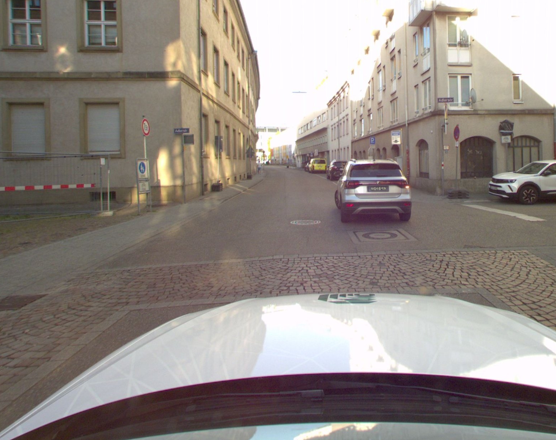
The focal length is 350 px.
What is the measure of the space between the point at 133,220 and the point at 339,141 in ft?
114

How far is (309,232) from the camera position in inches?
298

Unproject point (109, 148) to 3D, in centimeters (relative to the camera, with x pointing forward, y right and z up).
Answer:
(1527, -669, 292)

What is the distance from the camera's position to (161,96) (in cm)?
1450

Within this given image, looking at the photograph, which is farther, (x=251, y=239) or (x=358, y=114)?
(x=358, y=114)

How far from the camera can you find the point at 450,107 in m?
13.7

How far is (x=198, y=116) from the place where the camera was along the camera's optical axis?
17.0 metres

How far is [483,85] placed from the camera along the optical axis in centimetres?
1329

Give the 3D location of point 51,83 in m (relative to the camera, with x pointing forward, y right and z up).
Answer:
(14.84, -8.76, 5.37)

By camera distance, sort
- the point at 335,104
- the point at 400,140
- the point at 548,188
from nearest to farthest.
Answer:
the point at 548,188 → the point at 400,140 → the point at 335,104

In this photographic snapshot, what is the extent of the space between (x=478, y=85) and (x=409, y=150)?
500cm

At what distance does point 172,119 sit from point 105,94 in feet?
9.00

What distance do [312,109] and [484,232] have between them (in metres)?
60.3

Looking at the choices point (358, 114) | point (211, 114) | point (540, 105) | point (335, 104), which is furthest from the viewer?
point (335, 104)

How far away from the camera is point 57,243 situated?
27.2 feet

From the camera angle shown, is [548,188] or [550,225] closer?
[550,225]

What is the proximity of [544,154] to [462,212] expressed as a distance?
828 cm

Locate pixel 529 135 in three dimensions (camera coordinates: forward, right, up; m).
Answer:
(13.60, 11.32, 3.59)

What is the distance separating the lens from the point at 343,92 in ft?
126

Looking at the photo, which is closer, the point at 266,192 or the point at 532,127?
the point at 532,127

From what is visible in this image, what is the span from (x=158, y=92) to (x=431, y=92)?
11.6 meters

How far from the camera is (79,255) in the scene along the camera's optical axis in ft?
24.2

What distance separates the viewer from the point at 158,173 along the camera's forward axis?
49.4 feet
